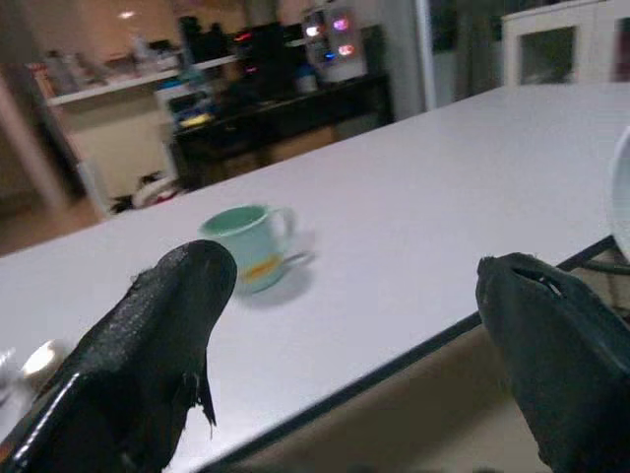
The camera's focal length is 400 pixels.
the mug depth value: 39.2cm
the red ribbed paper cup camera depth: red ribbed paper cup not found
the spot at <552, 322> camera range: 7.1cm
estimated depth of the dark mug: not in this picture
